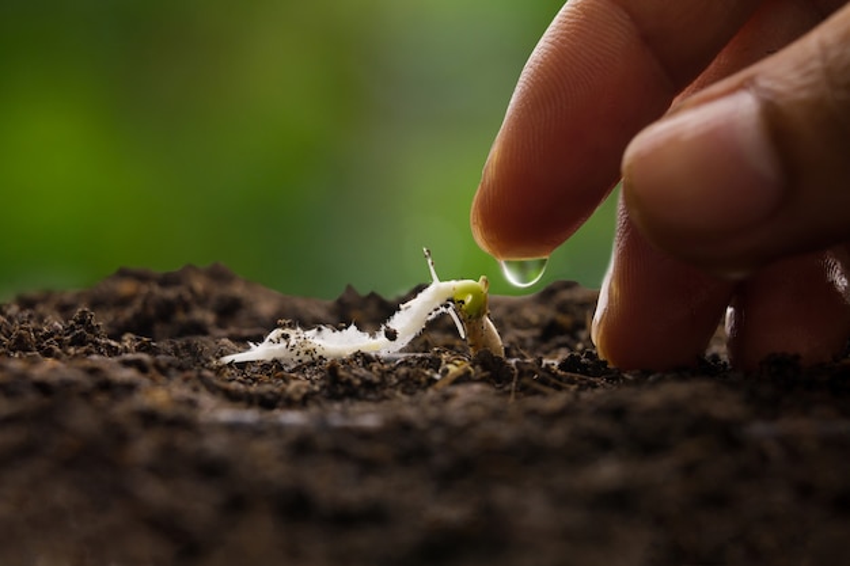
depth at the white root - 0.142 meters.
